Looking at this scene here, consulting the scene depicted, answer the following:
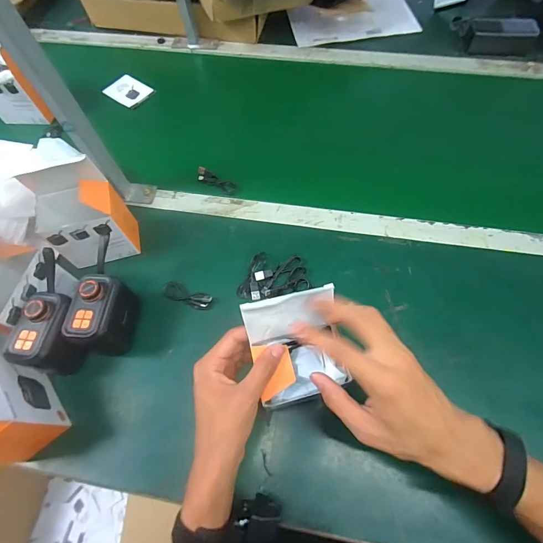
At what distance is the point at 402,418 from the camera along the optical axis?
299 mm

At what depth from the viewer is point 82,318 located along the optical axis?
1.416ft

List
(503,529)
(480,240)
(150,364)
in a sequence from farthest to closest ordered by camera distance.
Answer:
1. (480,240)
2. (150,364)
3. (503,529)

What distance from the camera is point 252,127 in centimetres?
85.1

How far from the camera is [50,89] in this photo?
42.3cm

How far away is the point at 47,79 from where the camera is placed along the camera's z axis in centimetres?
41.5

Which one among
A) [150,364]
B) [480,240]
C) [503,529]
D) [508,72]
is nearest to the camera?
[503,529]

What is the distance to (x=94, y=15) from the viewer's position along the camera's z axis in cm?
80.1

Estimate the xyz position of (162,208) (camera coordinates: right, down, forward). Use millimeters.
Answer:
(-188, -111, 608)

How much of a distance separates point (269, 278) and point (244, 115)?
19.77 inches

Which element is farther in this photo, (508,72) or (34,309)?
(508,72)

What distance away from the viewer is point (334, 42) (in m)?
0.788

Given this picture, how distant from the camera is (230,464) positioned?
1.133 ft

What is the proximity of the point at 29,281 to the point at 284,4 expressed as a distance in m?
0.706

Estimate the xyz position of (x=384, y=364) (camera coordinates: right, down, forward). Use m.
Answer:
(0.096, 0.077, 0.304)

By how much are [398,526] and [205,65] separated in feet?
2.961

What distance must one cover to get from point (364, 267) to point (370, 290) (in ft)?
0.124

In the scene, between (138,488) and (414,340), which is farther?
(414,340)

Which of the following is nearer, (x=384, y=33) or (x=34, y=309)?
(x=34, y=309)

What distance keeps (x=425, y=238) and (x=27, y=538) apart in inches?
48.38

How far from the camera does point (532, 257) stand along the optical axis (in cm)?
54.4

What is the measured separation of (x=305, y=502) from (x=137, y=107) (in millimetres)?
753

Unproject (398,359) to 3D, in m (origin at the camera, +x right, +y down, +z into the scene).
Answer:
(0.111, 0.075, 0.312)
